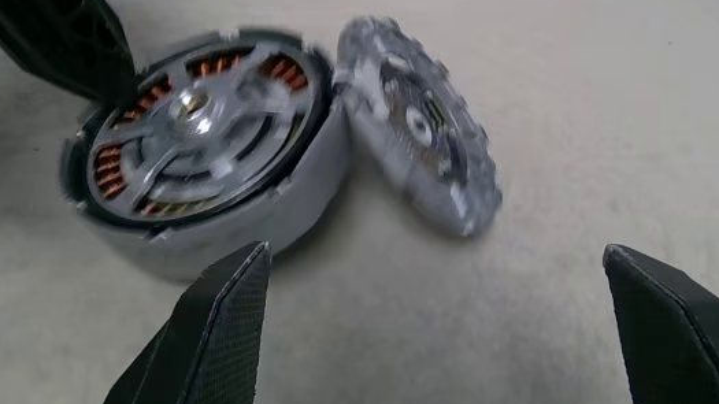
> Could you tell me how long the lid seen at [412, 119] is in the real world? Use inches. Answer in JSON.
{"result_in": 3.1}
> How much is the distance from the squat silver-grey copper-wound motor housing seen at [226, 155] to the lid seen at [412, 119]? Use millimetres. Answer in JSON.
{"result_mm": 57}
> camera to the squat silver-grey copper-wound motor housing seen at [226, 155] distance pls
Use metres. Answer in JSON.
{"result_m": 0.156}
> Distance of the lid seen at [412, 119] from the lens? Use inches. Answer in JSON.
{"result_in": 6.6}
